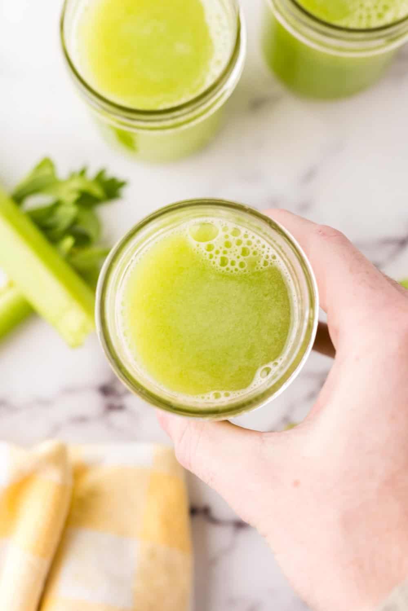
Judging by the image, how wide do you think the jar rim near 238,401 is?
a. 0.512 m b. 0.145 m c. 0.077 m d. 0.272 m
c
To pick up the glass jar near 296,291, how wide is it across?
a. 0.078 m b. 0.033 m c. 0.050 m d. 0.021 m
a
Estimate the camera's range to the jar rim near 238,401.
a. 0.464 m b. 0.229 m c. 0.161 m d. 0.326 m
d
The glass jar near 296,291 is how far from the camera?
a. 0.794 m b. 0.343 m c. 0.226 m d. 0.522 m
b
